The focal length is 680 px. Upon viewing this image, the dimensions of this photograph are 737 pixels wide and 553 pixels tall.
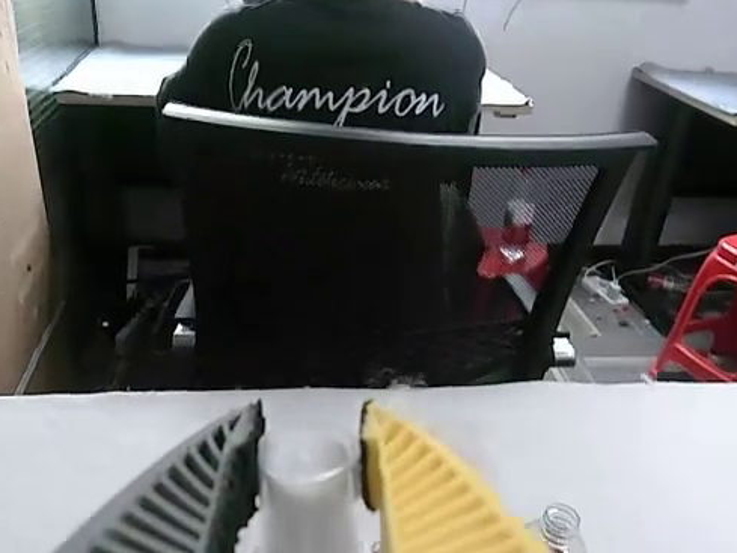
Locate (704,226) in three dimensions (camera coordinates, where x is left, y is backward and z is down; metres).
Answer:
(-1.092, -2.325, -0.163)

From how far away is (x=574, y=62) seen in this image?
7.228 ft

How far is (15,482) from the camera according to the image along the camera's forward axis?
1.663ft

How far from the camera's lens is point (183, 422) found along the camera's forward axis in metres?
0.582

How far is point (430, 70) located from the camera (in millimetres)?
794

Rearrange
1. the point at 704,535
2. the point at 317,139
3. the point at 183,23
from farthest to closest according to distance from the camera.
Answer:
the point at 183,23
the point at 317,139
the point at 704,535

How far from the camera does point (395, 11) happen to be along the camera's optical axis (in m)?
0.790

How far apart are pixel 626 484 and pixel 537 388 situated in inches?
3.83

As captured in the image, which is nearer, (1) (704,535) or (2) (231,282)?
(1) (704,535)

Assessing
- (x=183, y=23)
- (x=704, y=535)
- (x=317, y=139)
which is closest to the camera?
(x=704, y=535)

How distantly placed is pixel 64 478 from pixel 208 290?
30.2 cm

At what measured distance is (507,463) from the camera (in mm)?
502

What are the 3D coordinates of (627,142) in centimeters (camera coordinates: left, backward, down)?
(-25.7, -70.3, -13.4)

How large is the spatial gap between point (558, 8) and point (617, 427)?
185.4cm

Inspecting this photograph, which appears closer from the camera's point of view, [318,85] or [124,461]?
[124,461]

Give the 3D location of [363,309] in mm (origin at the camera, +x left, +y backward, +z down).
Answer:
(5, -800, 39)

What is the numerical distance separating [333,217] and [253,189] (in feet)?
0.297

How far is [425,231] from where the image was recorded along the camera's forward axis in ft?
2.454

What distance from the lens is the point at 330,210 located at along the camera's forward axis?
72.4 centimetres

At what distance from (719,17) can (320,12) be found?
1845 millimetres

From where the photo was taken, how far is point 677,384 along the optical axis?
598 mm

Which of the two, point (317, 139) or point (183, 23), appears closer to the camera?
point (317, 139)

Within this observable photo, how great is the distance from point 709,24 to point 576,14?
41.5 cm
